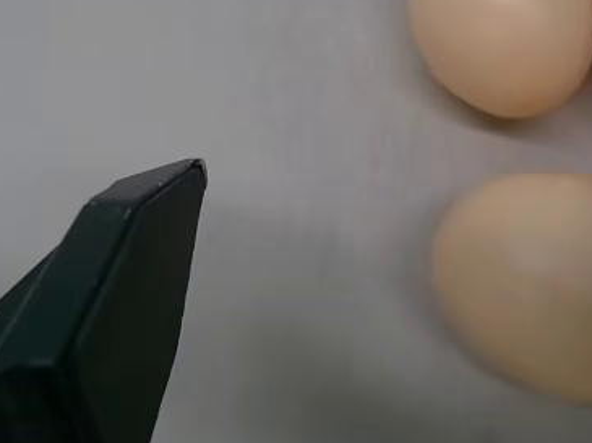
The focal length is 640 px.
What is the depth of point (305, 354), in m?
0.12
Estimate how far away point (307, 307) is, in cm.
12.0
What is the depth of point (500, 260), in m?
0.10
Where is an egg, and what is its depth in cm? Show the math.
Position in the image: (542, 284)
Endpoints: (510, 175), (577, 399)
Span in the image = sqrt((577 - 510)^2 + (399 - 175)^2) = 234 px
Real span: about 3.9 cm
Distance from the camera = focal length * real span / span in the image = 640 * 3.9 / 234 = 10.7 cm
